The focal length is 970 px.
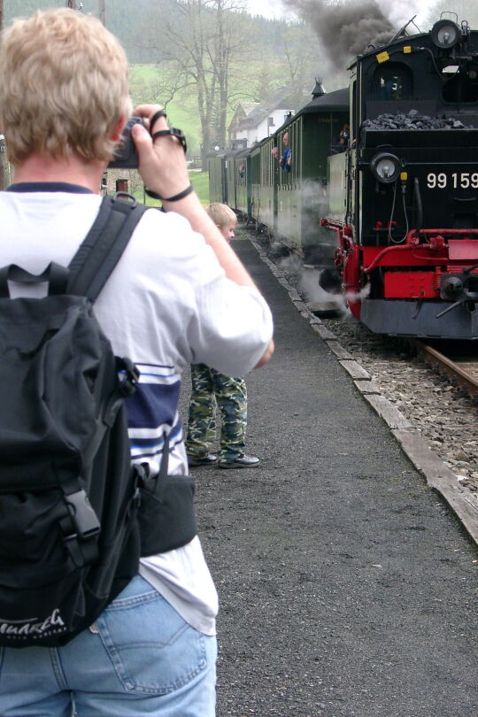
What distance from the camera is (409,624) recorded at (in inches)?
153

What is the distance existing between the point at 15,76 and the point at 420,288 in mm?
9027

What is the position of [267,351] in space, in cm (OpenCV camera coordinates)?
(5, -1, 166)

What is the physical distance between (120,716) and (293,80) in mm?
81042

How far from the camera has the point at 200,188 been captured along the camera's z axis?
7106 centimetres

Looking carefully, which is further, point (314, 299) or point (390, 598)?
point (314, 299)

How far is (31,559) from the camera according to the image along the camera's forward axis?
137cm

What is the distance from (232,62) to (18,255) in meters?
71.9

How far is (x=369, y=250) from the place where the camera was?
412 inches

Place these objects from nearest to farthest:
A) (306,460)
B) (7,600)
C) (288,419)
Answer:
(7,600) → (306,460) → (288,419)

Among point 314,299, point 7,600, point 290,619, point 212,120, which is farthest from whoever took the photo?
point 212,120

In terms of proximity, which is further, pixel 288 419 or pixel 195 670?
pixel 288 419

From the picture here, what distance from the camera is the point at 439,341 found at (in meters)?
11.8

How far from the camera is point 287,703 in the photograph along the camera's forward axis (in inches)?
130

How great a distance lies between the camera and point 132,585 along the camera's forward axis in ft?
5.03

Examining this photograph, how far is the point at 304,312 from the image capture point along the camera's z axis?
45.2 ft

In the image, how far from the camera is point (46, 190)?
1.53 meters

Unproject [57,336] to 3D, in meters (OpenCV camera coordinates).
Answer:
(-0.26, -0.03, 1.37)

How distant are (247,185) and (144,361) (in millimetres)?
33153

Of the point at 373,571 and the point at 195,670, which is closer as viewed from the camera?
the point at 195,670

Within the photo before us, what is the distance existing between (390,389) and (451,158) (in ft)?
9.20

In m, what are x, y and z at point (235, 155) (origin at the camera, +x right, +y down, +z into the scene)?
(-0.12, -7.82, 37.28)

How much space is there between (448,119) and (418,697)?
8519 millimetres
